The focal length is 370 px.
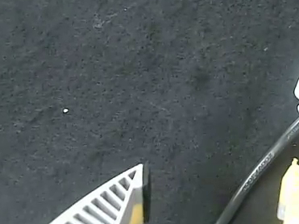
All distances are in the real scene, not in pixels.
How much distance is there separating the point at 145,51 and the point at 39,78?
56 mm

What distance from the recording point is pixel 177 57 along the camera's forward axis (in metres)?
0.18

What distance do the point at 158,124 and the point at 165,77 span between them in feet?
0.08

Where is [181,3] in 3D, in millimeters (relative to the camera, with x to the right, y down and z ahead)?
(17, -57, 192)

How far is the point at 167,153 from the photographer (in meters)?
0.17

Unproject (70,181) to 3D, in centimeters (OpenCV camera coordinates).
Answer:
(-3.6, 3.2, 17.0)

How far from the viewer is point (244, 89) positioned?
0.17m

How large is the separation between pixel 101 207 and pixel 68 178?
0.07 metres

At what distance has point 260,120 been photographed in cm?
16.5

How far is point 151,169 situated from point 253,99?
0.187 feet

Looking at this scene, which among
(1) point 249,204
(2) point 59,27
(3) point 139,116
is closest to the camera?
(1) point 249,204

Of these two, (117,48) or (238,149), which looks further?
(117,48)

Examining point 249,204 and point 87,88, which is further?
point 87,88

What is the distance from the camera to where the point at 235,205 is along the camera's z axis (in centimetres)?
15.4

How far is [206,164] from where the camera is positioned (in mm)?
163

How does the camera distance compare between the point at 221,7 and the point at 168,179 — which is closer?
the point at 168,179

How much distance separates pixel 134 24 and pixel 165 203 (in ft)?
0.30

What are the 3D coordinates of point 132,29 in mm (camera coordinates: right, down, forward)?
(-9, -43, 192)

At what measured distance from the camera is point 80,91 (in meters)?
0.18

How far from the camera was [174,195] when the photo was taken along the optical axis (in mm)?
161

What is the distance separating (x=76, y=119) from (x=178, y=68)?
0.06 meters

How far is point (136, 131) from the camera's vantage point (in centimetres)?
17.3

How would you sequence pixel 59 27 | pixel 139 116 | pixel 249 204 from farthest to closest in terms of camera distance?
pixel 59 27 > pixel 139 116 > pixel 249 204
